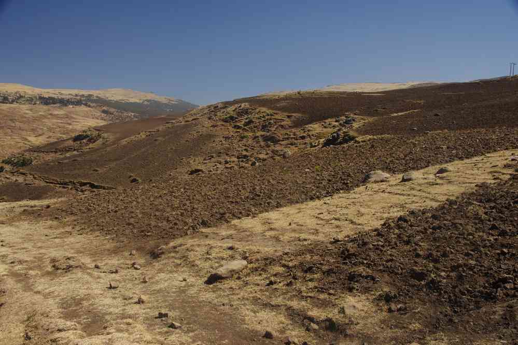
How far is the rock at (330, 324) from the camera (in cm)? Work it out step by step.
Opposite edges: (324, 324), (337, 324)
Real span ≈ 12.2 cm
Span in the image = 337 - 324 = 13 px
Focal length ≈ 570 px
Depth = focal length * real span / span in the image = 570 * 12.2 / 13 = 534.9 cm
